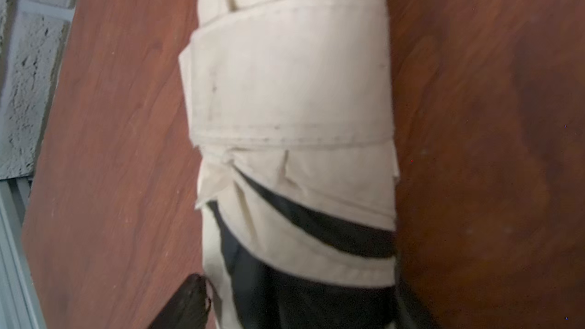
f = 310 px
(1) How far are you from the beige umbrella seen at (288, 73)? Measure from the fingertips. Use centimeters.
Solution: 6.6 cm.
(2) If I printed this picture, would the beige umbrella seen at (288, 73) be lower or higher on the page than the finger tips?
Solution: Higher.
